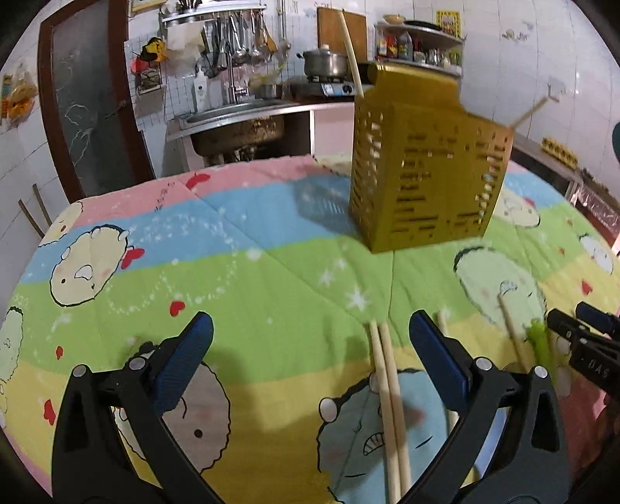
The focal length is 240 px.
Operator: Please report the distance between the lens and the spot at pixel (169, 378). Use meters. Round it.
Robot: The camera is 0.06 meters from the spot at pixel (169, 378).
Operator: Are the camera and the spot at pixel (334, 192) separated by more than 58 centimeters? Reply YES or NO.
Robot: NO
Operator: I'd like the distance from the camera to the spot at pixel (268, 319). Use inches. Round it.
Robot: It's about 6 inches away.
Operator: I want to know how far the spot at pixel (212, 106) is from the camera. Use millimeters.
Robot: Around 1143 millimeters.
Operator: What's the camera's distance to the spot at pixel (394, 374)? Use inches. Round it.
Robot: Depth: 5 inches.
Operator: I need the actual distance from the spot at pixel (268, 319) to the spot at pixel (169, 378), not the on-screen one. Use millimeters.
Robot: roughly 99 millimeters
